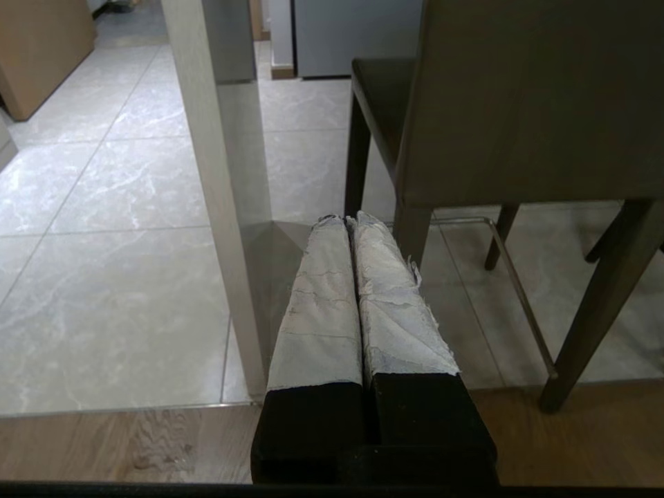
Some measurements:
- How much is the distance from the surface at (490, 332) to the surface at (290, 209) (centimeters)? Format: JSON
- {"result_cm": 71.8}
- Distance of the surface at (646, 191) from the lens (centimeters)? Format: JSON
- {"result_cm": 58.9}
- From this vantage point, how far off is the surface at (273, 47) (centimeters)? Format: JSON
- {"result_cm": 219.5}
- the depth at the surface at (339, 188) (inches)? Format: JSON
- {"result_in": 61.7}
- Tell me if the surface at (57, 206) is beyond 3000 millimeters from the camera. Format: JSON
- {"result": false}
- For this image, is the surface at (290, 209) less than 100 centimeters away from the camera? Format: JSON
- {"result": false}
